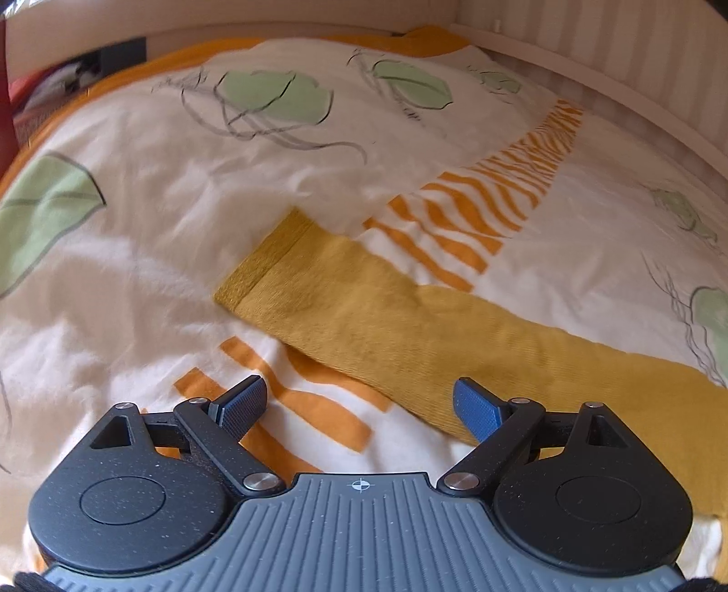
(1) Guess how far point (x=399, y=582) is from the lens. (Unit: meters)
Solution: 0.037m
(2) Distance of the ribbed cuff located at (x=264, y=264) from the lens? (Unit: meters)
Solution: 0.202m
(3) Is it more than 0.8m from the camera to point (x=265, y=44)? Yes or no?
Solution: No
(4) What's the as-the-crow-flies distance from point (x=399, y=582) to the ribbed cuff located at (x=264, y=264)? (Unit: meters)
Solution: 0.188m
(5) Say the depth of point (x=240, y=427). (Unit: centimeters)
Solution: 10.9cm
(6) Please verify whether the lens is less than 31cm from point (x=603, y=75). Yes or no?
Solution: No
